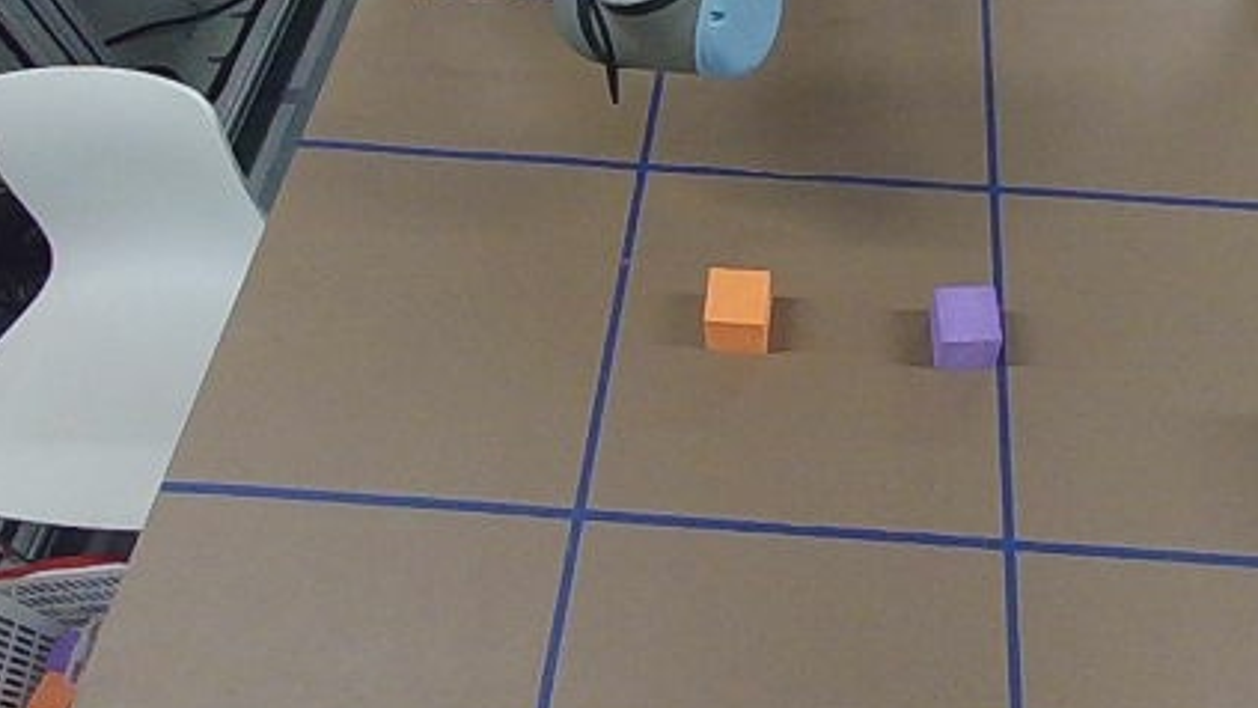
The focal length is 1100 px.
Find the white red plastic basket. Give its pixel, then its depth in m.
(10, 649), 1.662 m
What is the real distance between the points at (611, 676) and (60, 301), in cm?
114.2
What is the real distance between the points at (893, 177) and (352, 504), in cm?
64.9
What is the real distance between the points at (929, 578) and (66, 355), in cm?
128.6
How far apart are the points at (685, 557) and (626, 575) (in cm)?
5.5
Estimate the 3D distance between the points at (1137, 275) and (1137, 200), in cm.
10.0
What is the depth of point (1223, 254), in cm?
118.6
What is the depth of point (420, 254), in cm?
118.3
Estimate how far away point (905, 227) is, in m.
1.200
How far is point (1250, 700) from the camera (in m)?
0.926
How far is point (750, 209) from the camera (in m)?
1.215
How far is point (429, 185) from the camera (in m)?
1.231
